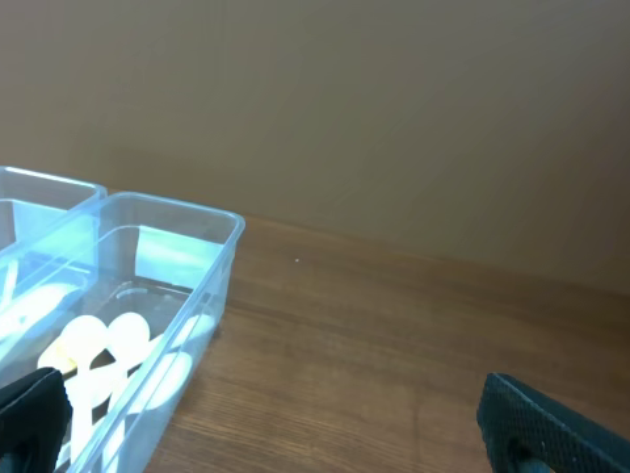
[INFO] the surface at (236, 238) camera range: 35.4 centimeters
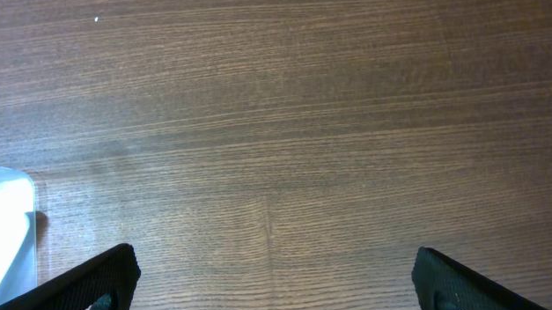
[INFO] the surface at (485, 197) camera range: 22.2 centimeters
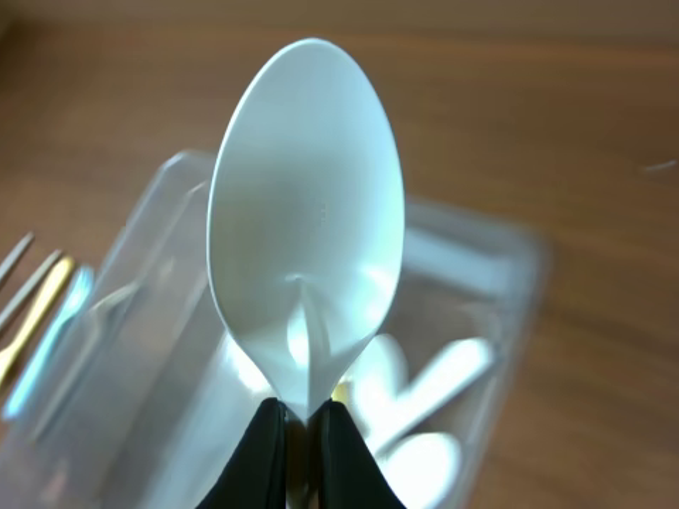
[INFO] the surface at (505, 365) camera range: 31.1 centimeters
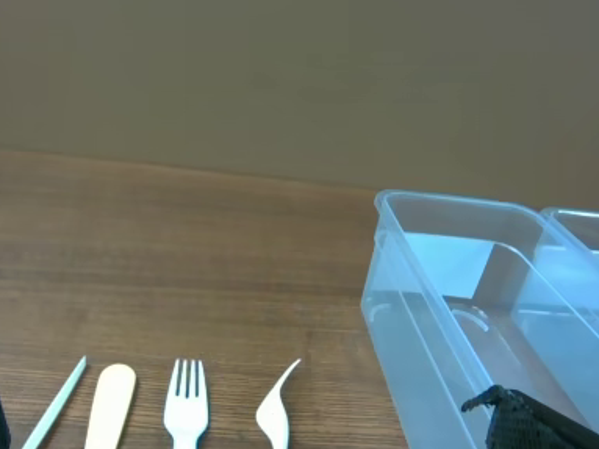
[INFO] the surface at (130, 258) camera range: 42.7 centimeters
